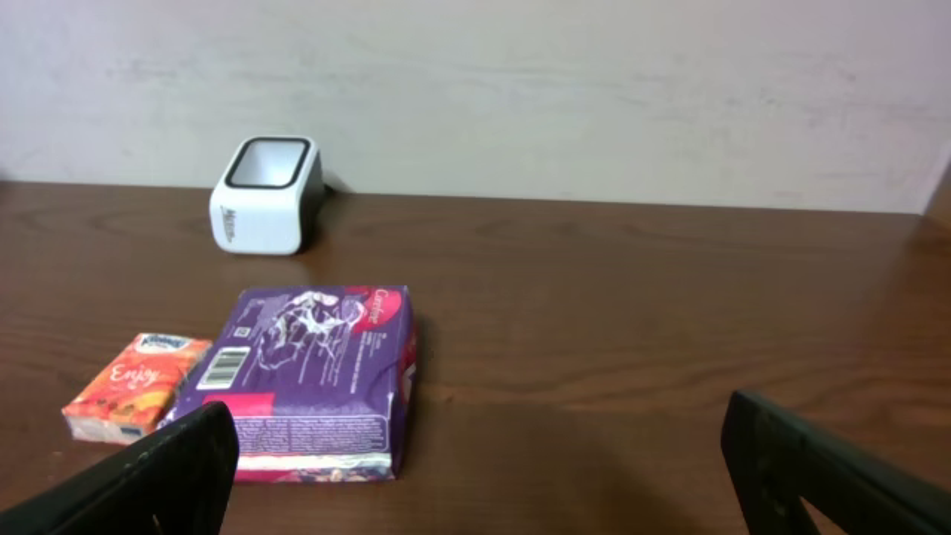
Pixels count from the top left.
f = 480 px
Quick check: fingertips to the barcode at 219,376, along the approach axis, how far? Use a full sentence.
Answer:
To be level with the barcode at 219,376, the gripper must still advance 138 millimeters.
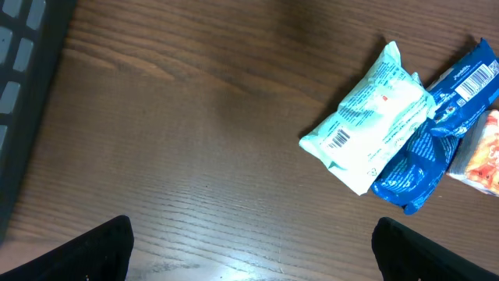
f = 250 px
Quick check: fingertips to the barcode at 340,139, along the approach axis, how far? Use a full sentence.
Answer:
To be level with the barcode at 340,139, the gripper must still advance 146 millimeters.
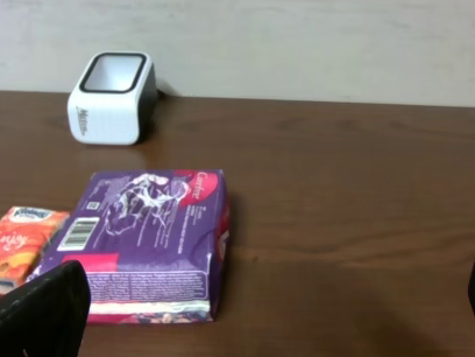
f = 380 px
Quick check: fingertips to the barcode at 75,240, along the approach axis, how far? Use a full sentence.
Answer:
To be level with the barcode at 75,240, the gripper must still advance 137 millimeters.
